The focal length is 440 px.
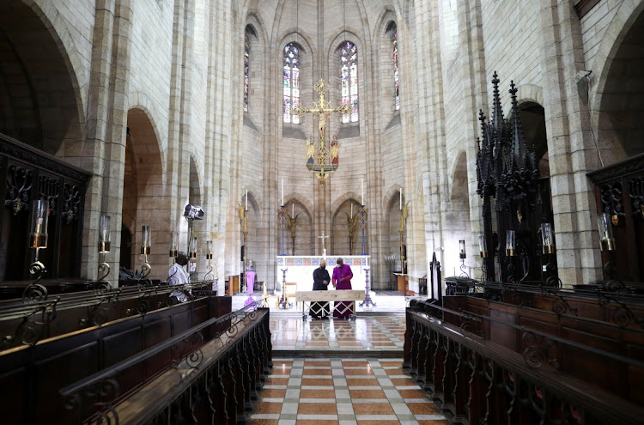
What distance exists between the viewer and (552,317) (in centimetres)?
396

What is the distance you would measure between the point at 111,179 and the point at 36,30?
96.5 inches

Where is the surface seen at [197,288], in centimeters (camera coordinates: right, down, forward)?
(-229, 138, 800)

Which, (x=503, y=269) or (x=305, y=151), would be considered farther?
(x=305, y=151)

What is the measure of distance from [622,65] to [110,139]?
830 cm

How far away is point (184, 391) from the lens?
241 centimetres

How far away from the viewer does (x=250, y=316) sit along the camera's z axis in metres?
5.36

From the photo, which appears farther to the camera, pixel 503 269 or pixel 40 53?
pixel 503 269

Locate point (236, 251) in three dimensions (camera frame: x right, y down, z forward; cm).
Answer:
(-364, 164, 1858)

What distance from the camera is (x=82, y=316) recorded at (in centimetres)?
399

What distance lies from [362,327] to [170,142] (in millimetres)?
6577

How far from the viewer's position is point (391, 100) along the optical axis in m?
22.7

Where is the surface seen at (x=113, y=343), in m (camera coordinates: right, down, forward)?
(-1.61, 1.01, 3.38)

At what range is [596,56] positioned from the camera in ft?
21.9

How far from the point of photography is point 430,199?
15.2m

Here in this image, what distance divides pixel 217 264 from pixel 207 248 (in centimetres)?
169

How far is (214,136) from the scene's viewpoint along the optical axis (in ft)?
52.0

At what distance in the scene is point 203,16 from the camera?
1426 centimetres

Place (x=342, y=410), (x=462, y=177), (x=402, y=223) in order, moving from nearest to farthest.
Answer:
1. (x=342, y=410)
2. (x=462, y=177)
3. (x=402, y=223)

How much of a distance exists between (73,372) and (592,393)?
286 cm

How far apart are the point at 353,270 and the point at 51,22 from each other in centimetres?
1089

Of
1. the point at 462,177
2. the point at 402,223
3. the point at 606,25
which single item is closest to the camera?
the point at 606,25

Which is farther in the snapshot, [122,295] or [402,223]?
[402,223]
